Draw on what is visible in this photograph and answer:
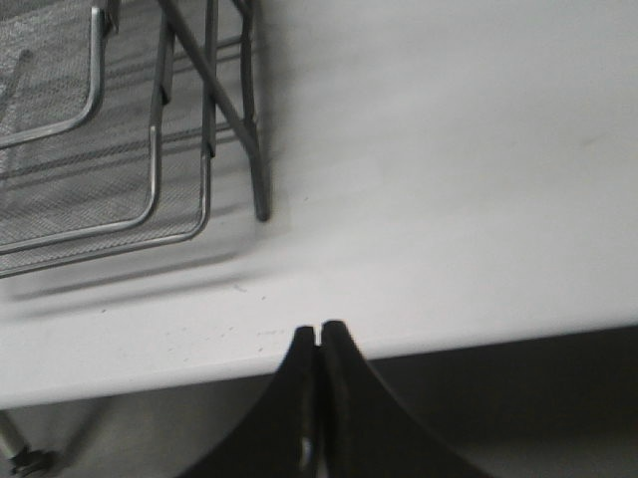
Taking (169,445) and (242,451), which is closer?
(242,451)

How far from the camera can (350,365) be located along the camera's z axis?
0.091 metres

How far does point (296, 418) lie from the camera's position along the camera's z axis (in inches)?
2.94

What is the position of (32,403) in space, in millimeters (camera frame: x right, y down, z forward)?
(-221, 138, 387)

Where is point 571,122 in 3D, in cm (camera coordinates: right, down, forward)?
(18.1, -7.4, 35.0)

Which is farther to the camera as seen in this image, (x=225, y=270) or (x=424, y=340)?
(x=225, y=270)

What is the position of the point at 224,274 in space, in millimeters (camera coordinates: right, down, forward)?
(-70, 36, 380)

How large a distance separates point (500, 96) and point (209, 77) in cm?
21.7

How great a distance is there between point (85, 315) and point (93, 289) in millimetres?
22

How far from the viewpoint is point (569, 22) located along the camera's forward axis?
0.388m

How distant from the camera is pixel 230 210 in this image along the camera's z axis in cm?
40.3

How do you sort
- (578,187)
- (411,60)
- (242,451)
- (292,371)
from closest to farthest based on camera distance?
(242,451) → (292,371) → (578,187) → (411,60)

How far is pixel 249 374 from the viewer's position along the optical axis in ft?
1.144

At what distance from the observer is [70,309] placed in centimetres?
41.1

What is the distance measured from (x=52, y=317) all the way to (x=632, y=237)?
0.435 meters

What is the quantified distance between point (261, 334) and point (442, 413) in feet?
2.239

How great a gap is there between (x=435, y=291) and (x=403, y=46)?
0.727 feet

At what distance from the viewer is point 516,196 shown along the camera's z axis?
1.110 feet

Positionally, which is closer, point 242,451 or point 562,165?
point 242,451

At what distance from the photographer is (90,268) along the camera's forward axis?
42.3cm

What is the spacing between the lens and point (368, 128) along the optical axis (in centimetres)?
39.8

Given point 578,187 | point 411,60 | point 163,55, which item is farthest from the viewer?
point 411,60

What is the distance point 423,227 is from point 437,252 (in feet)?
0.070
